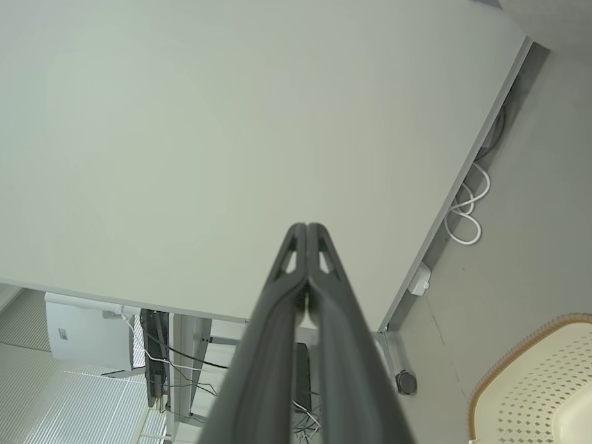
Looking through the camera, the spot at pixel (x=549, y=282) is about 21.0 in away.
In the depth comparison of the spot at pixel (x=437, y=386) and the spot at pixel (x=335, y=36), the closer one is the spot at pixel (x=335, y=36).
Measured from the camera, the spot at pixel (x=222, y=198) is 30.3 in away.
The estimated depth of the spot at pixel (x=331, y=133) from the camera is 27.0 in.
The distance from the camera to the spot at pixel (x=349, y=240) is 33.0 in.
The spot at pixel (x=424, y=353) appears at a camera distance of 34.8 in.
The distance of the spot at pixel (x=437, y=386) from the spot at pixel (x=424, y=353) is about 4.0 in.
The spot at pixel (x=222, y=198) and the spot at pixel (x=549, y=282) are 27.5 in apart.
